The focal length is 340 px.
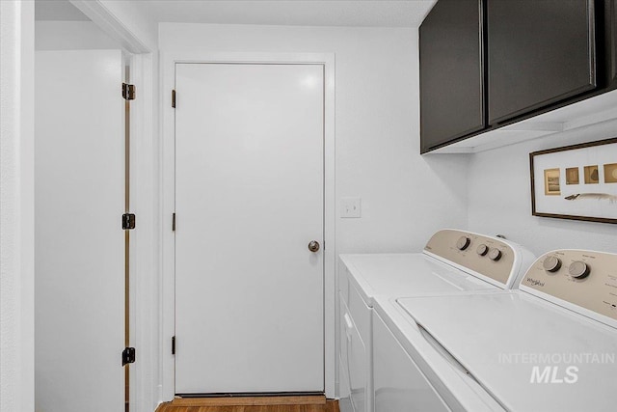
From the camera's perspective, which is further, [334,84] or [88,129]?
[334,84]

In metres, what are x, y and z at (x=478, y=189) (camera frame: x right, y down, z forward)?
(1.00, -0.10, 2.00)

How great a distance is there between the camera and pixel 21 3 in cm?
99

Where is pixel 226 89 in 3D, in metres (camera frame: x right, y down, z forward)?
(-0.50, -0.70, 2.05)

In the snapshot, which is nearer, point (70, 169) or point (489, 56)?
point (489, 56)

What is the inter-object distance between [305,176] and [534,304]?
52.5 inches

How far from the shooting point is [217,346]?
6.73 ft

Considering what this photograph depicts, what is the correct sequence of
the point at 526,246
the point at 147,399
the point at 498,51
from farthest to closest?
the point at 147,399 → the point at 526,246 → the point at 498,51

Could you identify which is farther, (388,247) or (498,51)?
(388,247)

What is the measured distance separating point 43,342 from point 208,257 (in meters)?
0.92

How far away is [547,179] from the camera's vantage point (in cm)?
142

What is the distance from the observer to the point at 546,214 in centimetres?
143

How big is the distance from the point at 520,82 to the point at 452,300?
2.40 feet

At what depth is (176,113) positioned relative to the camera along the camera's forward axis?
2.03 meters

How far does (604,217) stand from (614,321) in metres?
0.47

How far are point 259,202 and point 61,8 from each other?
146 centimetres

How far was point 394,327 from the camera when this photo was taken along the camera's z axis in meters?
0.95

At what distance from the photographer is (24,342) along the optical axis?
1.01m

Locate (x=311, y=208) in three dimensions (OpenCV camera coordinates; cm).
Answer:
(2, 2, 208)

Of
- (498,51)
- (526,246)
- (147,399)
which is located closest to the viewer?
(498,51)

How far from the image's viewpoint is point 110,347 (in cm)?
179

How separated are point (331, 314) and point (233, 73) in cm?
157

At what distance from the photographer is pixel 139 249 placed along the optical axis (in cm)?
189
